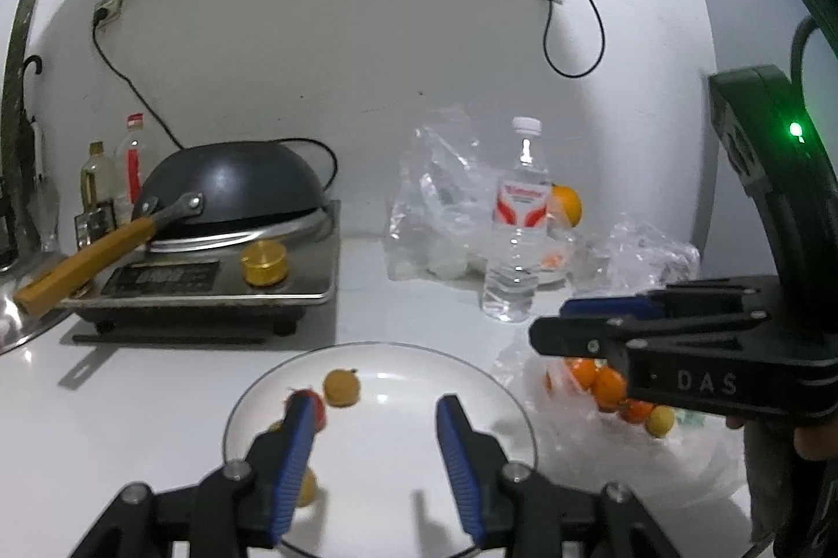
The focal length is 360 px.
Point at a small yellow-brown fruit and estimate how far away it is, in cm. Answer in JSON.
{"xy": [341, 384], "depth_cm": 23.3}
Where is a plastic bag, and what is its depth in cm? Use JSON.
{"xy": [588, 447], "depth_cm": 19.8}
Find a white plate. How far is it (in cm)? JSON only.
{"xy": [382, 512], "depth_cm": 16.5}
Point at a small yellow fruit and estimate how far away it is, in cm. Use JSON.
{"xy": [659, 423], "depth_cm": 19.9}
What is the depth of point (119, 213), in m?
0.53
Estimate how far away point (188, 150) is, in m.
0.40
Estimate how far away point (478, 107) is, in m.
0.59
